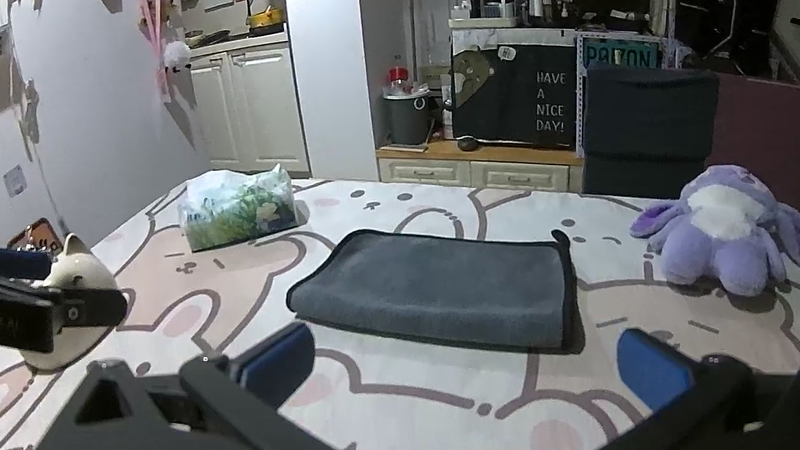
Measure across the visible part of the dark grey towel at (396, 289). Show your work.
Real size ~ 30.4 cm
Opposite edges: (291, 289), (574, 291)
Size in pixels = sqrt((574 - 291)**2 + (291 - 289)**2) = 283 px
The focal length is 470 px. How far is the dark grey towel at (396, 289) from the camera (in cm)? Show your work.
Depth = focal length * real size / size in pixels = 470 * 30.4 / 283 = 50.5 cm
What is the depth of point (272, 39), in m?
2.22
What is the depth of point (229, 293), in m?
0.53
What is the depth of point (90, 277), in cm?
43.2
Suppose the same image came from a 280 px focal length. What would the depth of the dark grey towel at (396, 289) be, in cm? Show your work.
Depth = focal length * real size / size in pixels = 280 * 30.4 / 283 = 30.1 cm
